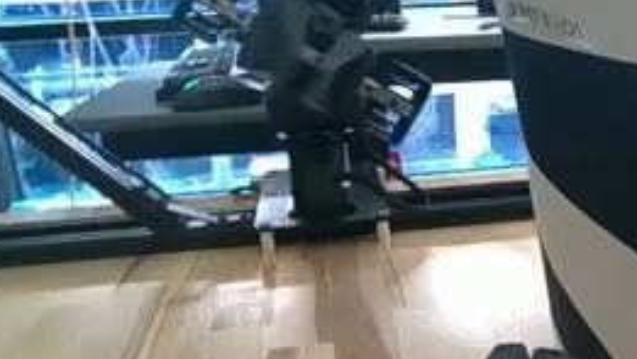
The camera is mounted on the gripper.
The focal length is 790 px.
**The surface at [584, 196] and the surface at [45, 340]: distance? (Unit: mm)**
446 millimeters

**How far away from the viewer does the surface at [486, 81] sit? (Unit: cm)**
109.5 centimeters

